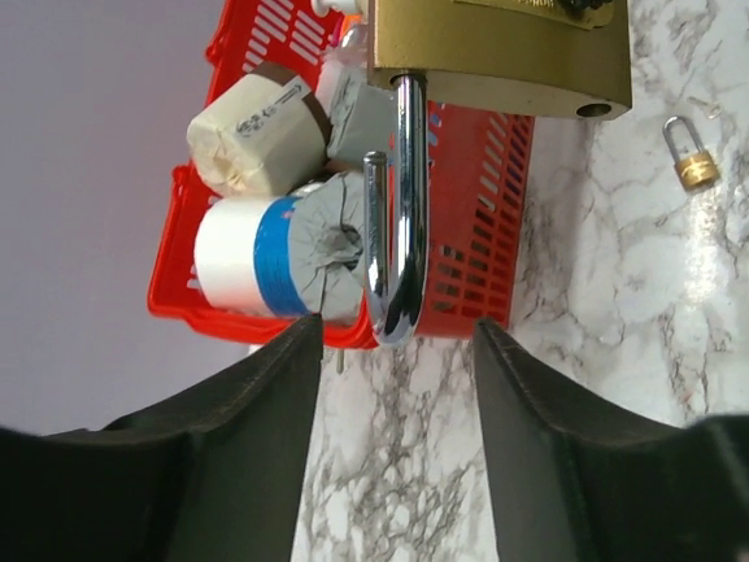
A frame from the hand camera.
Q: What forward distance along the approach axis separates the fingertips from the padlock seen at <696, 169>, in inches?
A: 10.5 inches from the fingertips.
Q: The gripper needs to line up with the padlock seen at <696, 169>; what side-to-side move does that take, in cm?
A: I'd say 24.9 centimeters right.
